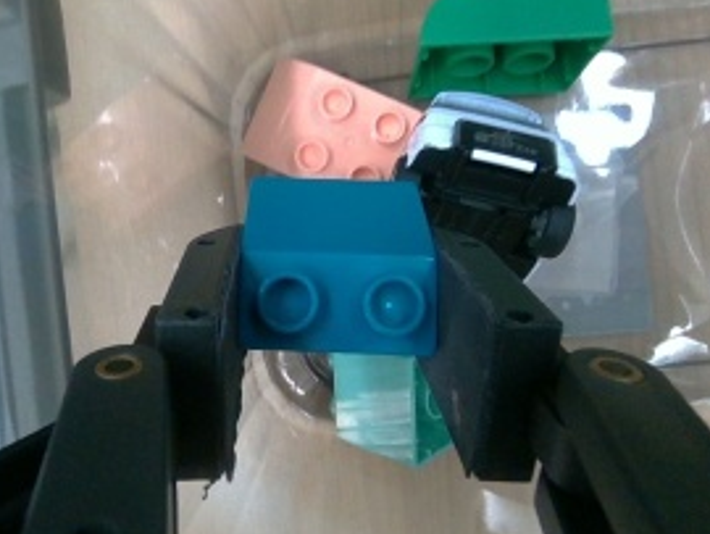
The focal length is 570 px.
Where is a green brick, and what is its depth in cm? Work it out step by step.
Pixel: (514, 32)
Edge pixels: (419, 34), (611, 26)
Size in pixels = √((611 − 419)² + (34 − 26)²) = 192 px
True size ≈ 4.7 cm
Depth = focal length × true size / size in pixels = 570 × 4.7 / 192 = 14.0 cm
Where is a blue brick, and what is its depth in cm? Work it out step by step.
Pixel: (337, 285)
Edge pixels: (243, 262), (435, 270)
Size in pixels = √((435 − 243)² + (270 − 262)²) = 192 px
True size ≈ 3.2 cm
Depth = focal length × true size / size in pixels = 570 × 3.2 / 192 = 9.5 cm
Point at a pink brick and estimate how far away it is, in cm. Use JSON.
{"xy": [324, 119], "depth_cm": 16.2}
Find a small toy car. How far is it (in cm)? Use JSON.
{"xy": [487, 177], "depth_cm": 13.2}
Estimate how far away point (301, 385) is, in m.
0.192
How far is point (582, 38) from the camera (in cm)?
14.5
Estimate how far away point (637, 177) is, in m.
0.176
